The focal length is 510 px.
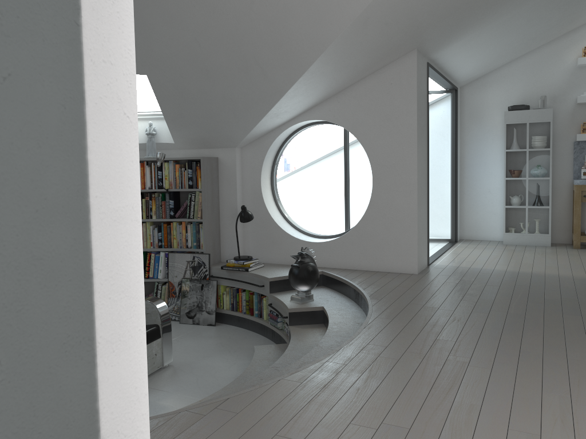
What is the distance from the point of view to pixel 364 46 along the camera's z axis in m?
4.80

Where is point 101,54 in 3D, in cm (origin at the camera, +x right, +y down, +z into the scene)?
(-43, -34, 115)

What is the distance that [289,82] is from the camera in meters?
5.03

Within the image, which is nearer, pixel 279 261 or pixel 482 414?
pixel 482 414

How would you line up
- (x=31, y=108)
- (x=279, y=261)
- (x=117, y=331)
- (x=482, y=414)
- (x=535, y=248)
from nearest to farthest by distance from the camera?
(x=31, y=108) < (x=117, y=331) < (x=482, y=414) < (x=279, y=261) < (x=535, y=248)

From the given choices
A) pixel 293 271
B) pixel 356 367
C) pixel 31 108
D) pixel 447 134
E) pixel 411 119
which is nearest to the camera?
pixel 31 108

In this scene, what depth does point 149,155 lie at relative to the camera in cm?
644

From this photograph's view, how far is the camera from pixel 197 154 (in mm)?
6633

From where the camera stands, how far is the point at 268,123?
596cm

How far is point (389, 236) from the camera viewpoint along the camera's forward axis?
571 cm

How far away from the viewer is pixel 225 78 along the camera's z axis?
205 inches

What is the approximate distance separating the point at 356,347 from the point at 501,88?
19.7 ft

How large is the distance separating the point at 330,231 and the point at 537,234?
19014 millimetres

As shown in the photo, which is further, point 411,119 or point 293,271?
point 411,119

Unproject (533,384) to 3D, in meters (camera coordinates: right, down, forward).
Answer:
(1.28, 0.96, 2.70)

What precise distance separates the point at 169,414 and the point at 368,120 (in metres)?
4.10

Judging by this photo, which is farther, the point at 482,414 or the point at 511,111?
the point at 511,111

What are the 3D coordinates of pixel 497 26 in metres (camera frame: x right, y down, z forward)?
(2.34, -2.04, 5.79)

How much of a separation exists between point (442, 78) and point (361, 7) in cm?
312

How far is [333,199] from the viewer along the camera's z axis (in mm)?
26353

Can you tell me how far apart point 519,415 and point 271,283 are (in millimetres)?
3453

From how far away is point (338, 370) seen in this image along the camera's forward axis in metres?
2.95

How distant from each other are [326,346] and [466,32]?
3.81 metres
